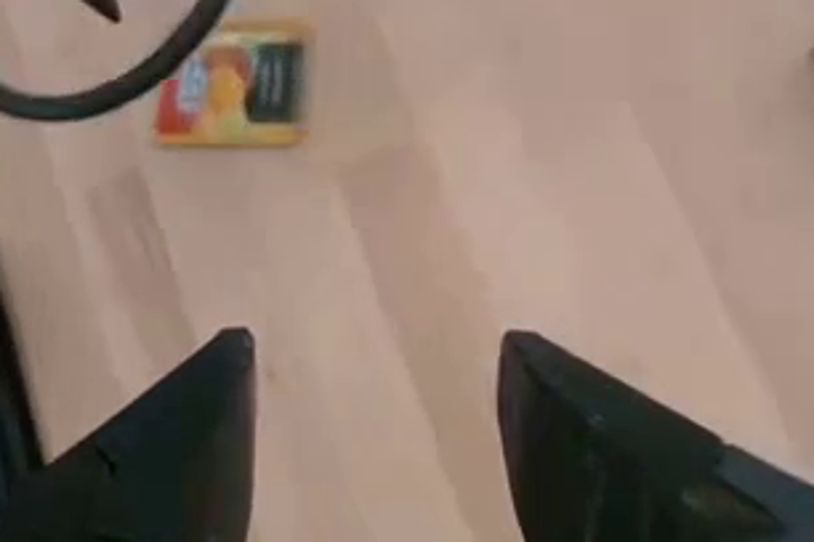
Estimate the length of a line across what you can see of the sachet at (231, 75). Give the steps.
Physical size ≈ 6.6 cm
Edge pixels: (231, 25), (231, 147)
Apparent size = 147 − 25 = 122 px
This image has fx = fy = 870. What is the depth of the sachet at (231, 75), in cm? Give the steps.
Distance from the camera = focal length × physical size / apparent size = 870 × 6.6 / 122 = 47.1 cm
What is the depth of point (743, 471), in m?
0.072
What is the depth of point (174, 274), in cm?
43.9
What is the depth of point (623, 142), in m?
0.400
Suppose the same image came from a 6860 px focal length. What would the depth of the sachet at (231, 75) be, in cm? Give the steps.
Distance from the camera = focal length × physical size / apparent size = 6860 × 6.6 / 122 = 371.1 cm
